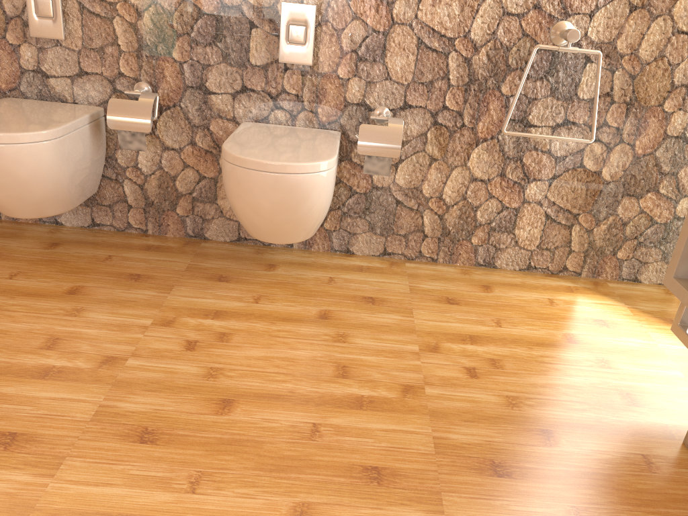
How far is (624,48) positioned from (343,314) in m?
1.34

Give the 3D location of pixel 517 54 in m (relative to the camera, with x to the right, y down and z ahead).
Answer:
(0.61, -0.72, 2.09)

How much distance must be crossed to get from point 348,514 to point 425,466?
241 millimetres

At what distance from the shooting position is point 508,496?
1.34 metres

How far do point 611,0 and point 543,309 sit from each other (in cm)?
109

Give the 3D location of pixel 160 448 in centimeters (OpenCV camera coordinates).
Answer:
(-42, 44, 137)

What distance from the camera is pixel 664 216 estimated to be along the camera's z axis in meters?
2.33

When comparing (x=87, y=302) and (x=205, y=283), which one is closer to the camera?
(x=87, y=302)

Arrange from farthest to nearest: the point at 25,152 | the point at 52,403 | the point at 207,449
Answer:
the point at 25,152 → the point at 52,403 → the point at 207,449

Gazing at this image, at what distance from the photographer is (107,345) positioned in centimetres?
171

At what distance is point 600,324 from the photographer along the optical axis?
2117 millimetres

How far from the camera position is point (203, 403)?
5.00 ft

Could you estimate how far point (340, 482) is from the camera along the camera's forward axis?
133 cm

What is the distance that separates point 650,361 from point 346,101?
1359mm

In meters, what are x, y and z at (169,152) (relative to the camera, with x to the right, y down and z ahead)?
(-0.67, -0.40, 2.27)

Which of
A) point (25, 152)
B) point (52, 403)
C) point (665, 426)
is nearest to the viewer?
point (52, 403)

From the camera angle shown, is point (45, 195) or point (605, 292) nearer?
point (45, 195)

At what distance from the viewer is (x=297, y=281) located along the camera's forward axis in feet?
7.19

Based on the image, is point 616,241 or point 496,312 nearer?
point 496,312

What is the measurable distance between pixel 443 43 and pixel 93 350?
59.7 inches

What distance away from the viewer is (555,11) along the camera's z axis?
2.03 meters

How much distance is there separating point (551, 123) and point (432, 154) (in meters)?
0.44

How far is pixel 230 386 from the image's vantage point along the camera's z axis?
5.24ft
